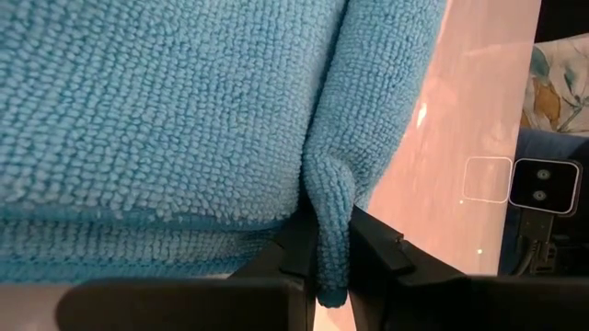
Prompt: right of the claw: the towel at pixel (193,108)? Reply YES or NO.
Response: NO

